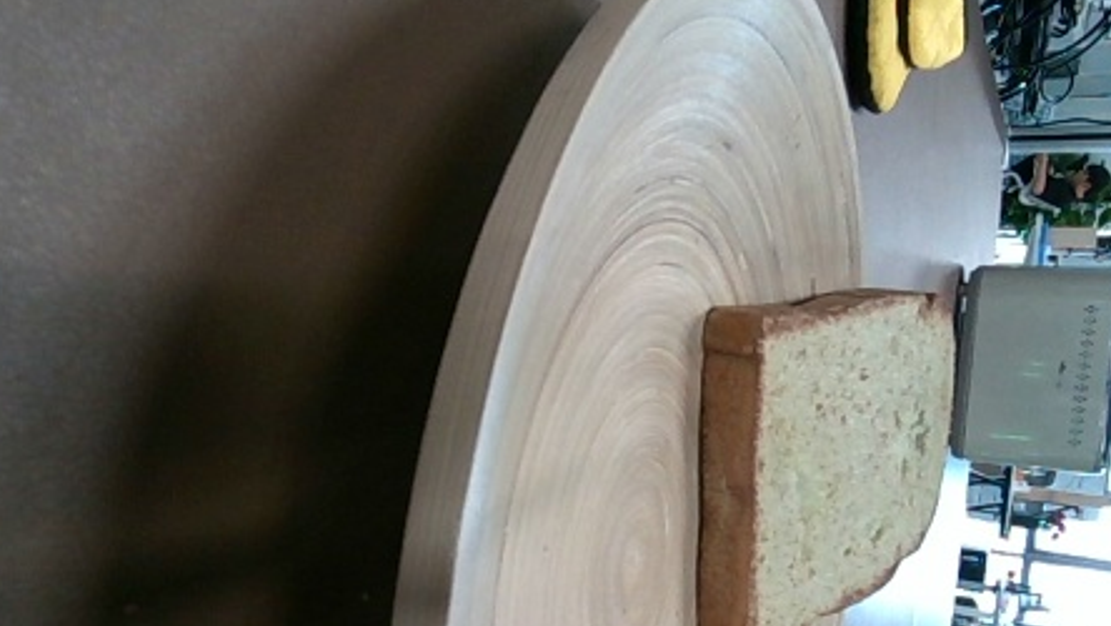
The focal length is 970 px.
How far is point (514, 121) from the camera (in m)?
0.21
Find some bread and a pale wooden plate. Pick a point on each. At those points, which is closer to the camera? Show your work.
Bread: pixel (824, 394), depth: about 30.4 cm
Pale wooden plate: pixel (679, 181), depth: about 23.1 cm
Compare the depths: 23.1 < 30.4
Answer: pale wooden plate
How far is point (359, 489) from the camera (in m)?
0.17
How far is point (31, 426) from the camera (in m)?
0.12
